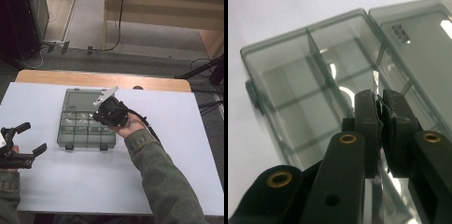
Compute the depth of the lid at pixel column 401, row 32 in camera coordinates. Tell me briefly.
Roughly 244 mm from the viewpoint.
Can you estimate how far the lid at pixel column 401, row 32 is from the spot at column 370, row 161? Tell me briefly.
About 214 mm, straight-line.
Give an estimate of the distance between the spot at column 308, row 18 and the spot at column 273, row 87. Tell me briefly.
Roughly 106 mm in a straight line.
Camera distance of the spot at column 277, row 153? Tell me briefly.
Looks like 202 mm.
